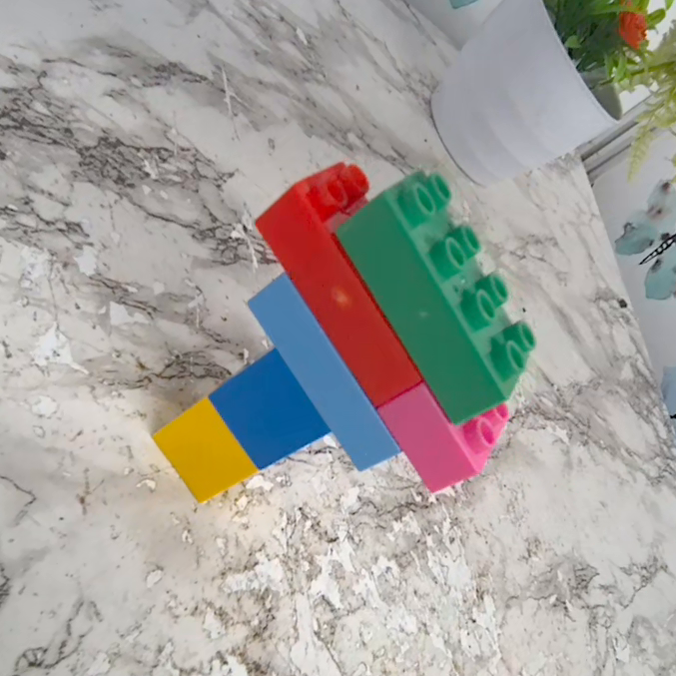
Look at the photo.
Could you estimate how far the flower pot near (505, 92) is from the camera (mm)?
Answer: It's 503 millimeters away.
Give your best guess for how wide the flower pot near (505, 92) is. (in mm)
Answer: Around 109 millimeters across.
